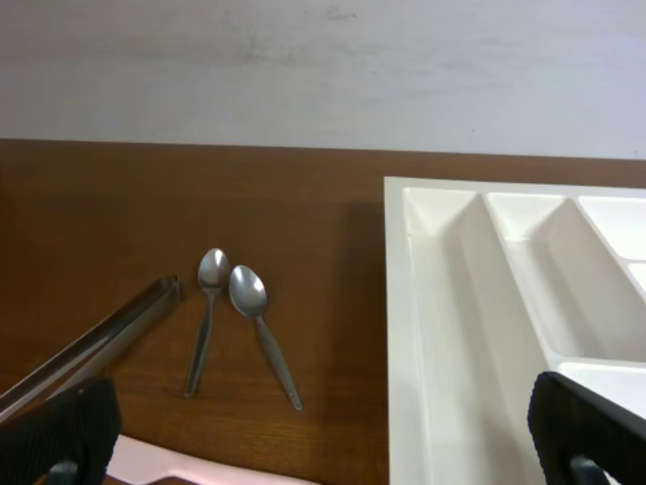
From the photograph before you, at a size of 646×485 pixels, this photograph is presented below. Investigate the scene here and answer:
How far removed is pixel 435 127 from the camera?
59.7 cm

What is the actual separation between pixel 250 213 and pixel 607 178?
444mm

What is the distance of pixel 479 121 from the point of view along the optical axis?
587 millimetres

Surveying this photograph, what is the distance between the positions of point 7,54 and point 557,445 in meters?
0.774

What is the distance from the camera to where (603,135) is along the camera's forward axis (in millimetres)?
580

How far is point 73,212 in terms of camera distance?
19.19 inches

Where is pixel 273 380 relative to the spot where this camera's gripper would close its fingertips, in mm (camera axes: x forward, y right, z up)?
(203, -34, -60)

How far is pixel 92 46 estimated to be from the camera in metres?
0.588

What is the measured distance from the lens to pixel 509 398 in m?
0.283

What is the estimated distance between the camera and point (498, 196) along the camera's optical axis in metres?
0.419

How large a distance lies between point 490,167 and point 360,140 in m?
0.180

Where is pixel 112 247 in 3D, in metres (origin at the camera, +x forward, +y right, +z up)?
(0.430, -0.207, -0.005)

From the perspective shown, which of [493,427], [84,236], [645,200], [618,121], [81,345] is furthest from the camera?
[618,121]

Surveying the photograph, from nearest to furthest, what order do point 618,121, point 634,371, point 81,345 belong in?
point 634,371 → point 81,345 → point 618,121

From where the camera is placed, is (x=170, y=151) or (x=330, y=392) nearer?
(x=330, y=392)

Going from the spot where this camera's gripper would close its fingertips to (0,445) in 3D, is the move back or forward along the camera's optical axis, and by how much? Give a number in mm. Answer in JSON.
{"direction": "back", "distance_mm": 31}

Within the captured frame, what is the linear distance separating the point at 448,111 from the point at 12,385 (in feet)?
1.801

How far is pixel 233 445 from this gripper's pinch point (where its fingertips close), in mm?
194

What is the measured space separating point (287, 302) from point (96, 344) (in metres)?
0.145

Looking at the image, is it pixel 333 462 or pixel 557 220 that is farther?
pixel 557 220

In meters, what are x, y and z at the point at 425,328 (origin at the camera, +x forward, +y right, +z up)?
(0.341, 0.081, -0.067)

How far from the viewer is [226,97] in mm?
604

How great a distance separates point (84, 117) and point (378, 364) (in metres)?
0.578

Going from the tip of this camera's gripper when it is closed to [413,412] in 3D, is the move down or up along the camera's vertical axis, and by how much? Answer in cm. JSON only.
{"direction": "down", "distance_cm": 5.3}

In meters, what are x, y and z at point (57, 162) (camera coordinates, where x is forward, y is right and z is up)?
(0.596, -0.363, 0.109)

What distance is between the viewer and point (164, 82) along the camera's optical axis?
1.976 feet

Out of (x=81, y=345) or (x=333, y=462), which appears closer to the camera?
(x=333, y=462)
